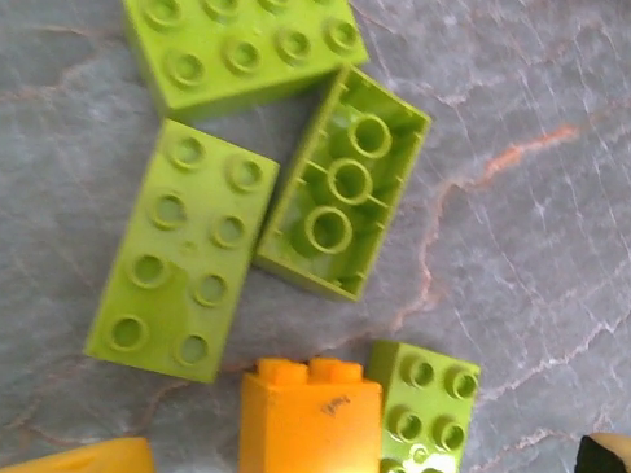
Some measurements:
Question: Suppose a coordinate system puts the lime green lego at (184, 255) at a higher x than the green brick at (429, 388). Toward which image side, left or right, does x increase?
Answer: left

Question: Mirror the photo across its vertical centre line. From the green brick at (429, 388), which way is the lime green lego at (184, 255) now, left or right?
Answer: right

